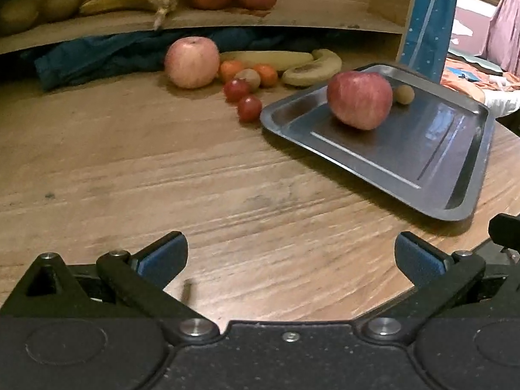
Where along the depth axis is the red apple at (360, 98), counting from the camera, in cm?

28.6 cm

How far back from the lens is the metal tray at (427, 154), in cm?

30.0 cm

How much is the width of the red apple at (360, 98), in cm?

6.3 cm

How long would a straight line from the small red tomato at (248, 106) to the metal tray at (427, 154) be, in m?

0.180 m

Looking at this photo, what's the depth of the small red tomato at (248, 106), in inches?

11.6 in

